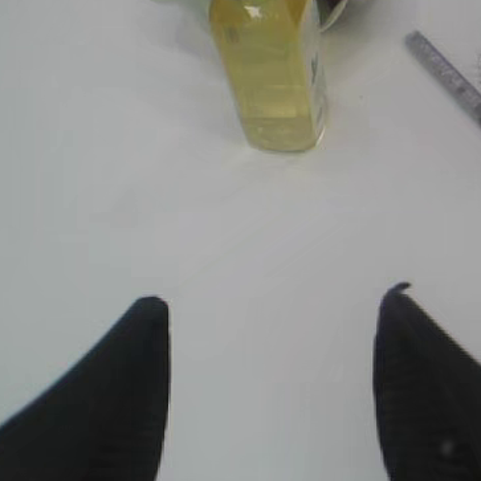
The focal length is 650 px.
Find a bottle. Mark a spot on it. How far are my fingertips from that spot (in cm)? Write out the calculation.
Where the fingertips would meet: at (271, 341), depth ≈ 12.0 cm
Bottle: at (263, 13), depth ≈ 38.3 cm
Ahead = object depth − fingertip depth = 38.3 − 12.0 = 26.3 cm
Right of the fingertips ≈ 0.0 cm
Down from the fingertips ≈ -12.3 cm
Straight-line distance = √(ahead² + right² + down²) = √(26.3² + 0.0² + (-12.3)²) = 29.0 cm
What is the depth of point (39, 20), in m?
0.62
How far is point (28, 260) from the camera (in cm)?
47.6
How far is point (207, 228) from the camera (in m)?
0.47
